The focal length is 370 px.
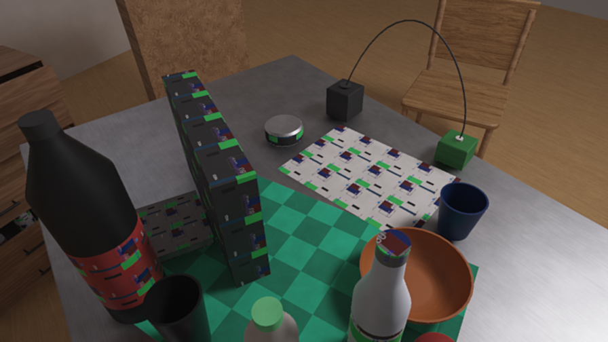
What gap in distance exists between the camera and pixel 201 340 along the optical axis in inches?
18.09

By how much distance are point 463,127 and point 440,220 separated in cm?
21.6

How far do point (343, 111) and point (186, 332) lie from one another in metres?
0.592

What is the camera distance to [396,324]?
36.6 cm

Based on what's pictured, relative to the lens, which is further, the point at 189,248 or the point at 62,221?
the point at 189,248

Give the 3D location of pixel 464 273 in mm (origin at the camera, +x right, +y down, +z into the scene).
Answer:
(227, 145, 525)

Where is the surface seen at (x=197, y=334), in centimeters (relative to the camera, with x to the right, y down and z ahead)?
(-12.7, 19.5, 44.2)

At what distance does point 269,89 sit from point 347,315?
670mm

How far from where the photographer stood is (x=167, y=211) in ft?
2.151

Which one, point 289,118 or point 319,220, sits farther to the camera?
point 289,118

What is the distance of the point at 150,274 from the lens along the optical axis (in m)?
0.491

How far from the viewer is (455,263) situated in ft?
1.781

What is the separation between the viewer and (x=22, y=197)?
144.5 cm

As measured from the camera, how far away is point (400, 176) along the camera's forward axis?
734 mm

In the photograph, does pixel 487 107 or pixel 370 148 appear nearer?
pixel 370 148

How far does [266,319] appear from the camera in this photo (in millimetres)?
347

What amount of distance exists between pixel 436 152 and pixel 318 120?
0.932 ft

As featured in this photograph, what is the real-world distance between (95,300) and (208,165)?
29.2 centimetres

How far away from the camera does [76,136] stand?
2.834ft

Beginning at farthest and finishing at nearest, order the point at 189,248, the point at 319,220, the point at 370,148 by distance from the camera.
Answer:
the point at 370,148
the point at 319,220
the point at 189,248

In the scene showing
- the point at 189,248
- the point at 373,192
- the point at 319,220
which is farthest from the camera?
the point at 373,192

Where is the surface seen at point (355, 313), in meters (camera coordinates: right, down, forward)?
(0.054, 0.149, 0.388)

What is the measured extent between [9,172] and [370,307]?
187.9cm
